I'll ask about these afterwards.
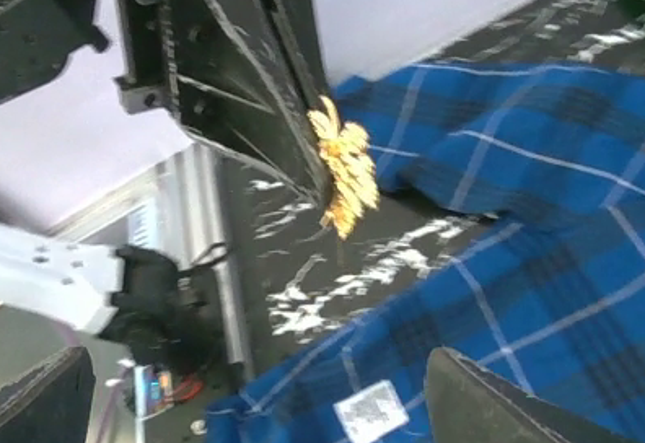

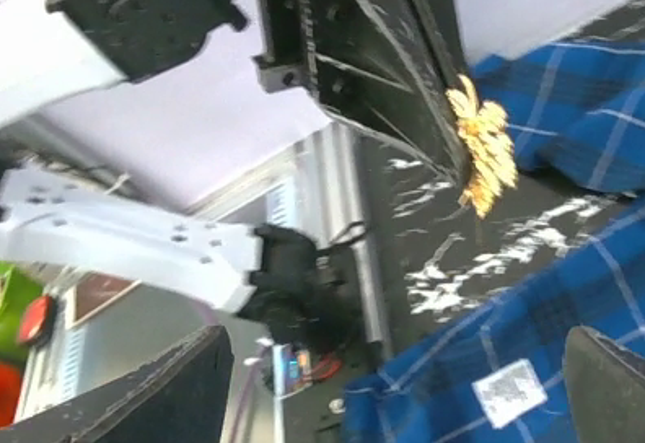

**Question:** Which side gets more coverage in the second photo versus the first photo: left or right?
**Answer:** left

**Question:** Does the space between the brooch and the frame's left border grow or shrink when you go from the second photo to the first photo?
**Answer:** shrink

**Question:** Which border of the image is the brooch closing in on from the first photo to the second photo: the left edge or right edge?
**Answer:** right edge

